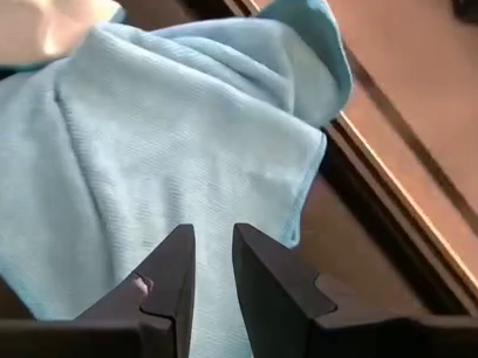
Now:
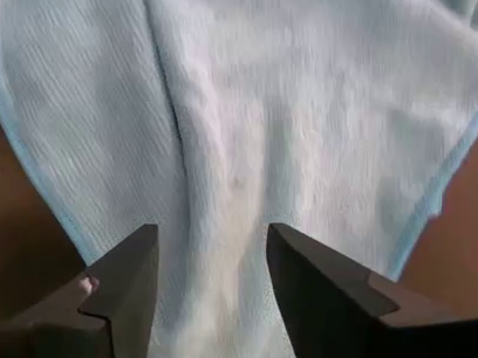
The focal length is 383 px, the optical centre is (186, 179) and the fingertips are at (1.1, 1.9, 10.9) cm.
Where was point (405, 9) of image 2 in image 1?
[248, 109]
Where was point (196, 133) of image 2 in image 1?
[111, 210]
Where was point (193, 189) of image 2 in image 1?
[113, 252]
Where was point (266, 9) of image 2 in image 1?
[153, 119]
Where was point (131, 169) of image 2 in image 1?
[67, 242]
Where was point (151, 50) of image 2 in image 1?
[73, 156]
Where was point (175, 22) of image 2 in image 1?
[89, 135]
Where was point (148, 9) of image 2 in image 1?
[68, 128]
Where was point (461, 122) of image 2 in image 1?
[298, 178]
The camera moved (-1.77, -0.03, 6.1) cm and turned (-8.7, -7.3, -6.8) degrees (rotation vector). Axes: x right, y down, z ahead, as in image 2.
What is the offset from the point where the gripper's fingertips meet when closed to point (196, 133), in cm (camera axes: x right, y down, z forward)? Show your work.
Match in image 1: (111, 210)
Lens distortion: small
Without the rotation = (111, 210) rotated by (8.7, 7.3, 6.8) degrees = (161, 146)
Disparity in x = 161 - 196 = -35 px
Pixels from centre = 161 - 186 = -25 px
Depth = (focal length * move right - pixels from centre * move ahead) / disparity = (383 * (-1.77) - (-25) * 6.1) / (-35) = (-677.91 - (-152.5)) / (-35) = -525.41 / (-35) = 15.0 cm
Right of the camera = (x - centre x) * depth / focal length = (196 - 186) * 15.0 / 383 = 0.4 cm
Down from the camera = (y - centre y) * depth / focal length = (133 - 179) * 15.0 / 383 = -1.8 cm
From the fingertips = (right, down, depth) - fingertips = (0.4, -1.8, 15.0) - (1.1, 1.9, 10.9) = (-0.7, -3.7, 4.1) cm
Between the fingers? no
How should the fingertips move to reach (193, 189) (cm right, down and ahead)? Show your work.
Match in image 1: (113, 252)
Lens distortion: small
Without the rotation = (113, 252) rotated by (8.7, 7.3, 6.8) degrees = (159, 186)
Disparity in x = 159 - 193 = -34 px
Pixels from centre = 159 - 186 = -27 px
Depth = (focal length * move right - pixels from centre * move ahead) / disparity = (383 * (-1.77) - (-27) * 6.1) / (-34) = (-677.91 - (-164.7)) / (-34) = -513.21 / (-34) = 15.1 cm
Right of the camera = (x - centre x) * depth / focal length = (193 - 186) * 15.1 / 383 = 0.3 cm
Down from the camera = (y - centre y) * depth / focal length = (189 - 179) * 15.1 / 383 = 0.4 cm
From the fingertips = (right, down, depth) - fingertips = (0.3, 0.4, 15.1) - (1.1, 1.9, 10.9) = (-0.8, -1.5, 4.2) cm
Between the fingers? no
